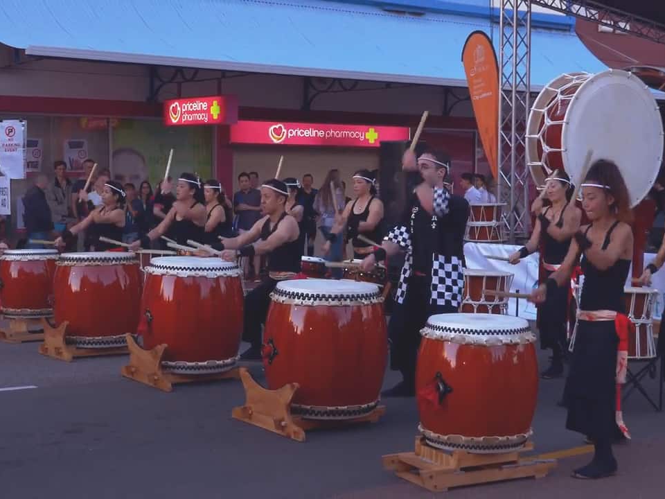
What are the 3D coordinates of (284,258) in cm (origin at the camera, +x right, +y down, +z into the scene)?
(-42, 8, 884)

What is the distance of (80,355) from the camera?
9.84 m

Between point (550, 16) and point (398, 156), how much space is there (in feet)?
36.2

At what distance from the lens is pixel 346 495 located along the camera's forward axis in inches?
222

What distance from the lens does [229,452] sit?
21.4ft

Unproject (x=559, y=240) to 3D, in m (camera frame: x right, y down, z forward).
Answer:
(1.97, -0.08, 8.75)

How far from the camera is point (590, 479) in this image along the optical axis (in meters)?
6.00

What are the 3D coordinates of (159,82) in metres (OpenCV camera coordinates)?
(-3.09, -2.99, 18.01)

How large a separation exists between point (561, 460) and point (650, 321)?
2774 millimetres

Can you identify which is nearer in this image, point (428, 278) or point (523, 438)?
point (523, 438)

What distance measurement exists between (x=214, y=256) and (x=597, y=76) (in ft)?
18.6

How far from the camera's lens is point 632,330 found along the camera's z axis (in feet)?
28.7

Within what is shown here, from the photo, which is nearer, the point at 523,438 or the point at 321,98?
the point at 523,438

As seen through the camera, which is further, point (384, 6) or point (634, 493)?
point (384, 6)

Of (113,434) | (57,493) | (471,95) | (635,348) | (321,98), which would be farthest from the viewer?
(321,98)

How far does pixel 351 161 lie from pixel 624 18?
21.5ft

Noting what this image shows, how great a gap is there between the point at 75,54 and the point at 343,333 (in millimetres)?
9375

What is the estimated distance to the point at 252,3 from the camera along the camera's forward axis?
19.0m

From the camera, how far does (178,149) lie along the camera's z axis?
18.5 m

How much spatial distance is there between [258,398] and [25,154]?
419 inches

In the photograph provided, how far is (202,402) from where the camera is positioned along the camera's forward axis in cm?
801

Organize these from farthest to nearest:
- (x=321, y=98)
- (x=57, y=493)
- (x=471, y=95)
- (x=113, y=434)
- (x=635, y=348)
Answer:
(x=321, y=98) → (x=471, y=95) → (x=635, y=348) → (x=113, y=434) → (x=57, y=493)

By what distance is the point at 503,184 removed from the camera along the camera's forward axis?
17.8 metres
